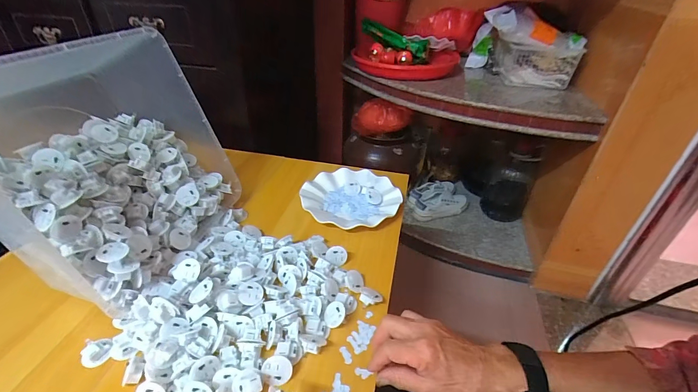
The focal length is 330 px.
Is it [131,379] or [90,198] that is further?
[90,198]

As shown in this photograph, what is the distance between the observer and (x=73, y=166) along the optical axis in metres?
0.432

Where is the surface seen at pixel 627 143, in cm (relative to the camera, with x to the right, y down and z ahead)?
(65.9, -12.3, 78.8)

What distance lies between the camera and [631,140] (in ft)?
2.563

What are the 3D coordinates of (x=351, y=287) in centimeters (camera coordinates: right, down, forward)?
(0.3, 12.7, 46.4)

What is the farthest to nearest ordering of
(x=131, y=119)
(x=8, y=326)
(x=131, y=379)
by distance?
(x=131, y=119), (x=8, y=326), (x=131, y=379)

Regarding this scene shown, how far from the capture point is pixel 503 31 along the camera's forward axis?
909 millimetres

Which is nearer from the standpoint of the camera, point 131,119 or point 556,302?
point 131,119

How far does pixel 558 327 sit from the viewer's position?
100.7 cm

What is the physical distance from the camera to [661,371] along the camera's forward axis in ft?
1.045

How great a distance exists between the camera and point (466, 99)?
2.929 feet

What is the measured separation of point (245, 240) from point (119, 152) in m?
0.231

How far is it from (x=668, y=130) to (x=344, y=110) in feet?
3.174

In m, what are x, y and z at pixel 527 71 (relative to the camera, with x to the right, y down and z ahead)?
(0.507, -0.354, 0.949)

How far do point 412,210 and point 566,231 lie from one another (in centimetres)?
54.0

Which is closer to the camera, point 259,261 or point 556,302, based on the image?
point 259,261

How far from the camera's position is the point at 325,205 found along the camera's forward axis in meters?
0.631

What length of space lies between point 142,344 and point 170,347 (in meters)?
0.036

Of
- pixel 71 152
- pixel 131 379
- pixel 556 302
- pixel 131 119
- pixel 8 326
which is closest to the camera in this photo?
pixel 131 379

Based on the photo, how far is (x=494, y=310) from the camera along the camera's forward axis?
1136 millimetres

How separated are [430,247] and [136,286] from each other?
0.970 meters

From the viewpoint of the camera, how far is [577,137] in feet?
2.723
